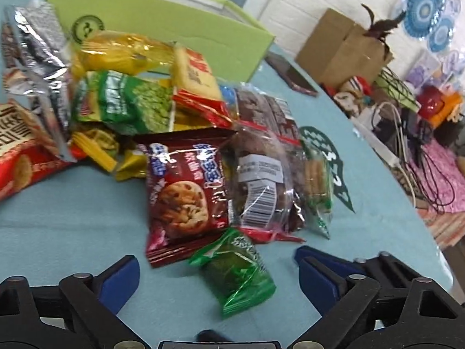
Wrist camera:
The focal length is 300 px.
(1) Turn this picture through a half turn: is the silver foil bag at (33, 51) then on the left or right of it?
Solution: Right.
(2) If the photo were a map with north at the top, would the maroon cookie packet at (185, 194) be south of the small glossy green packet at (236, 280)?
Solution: No.
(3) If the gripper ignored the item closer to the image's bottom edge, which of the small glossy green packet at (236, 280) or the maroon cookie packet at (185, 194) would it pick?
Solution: The maroon cookie packet.
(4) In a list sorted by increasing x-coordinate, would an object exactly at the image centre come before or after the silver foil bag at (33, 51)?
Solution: After.
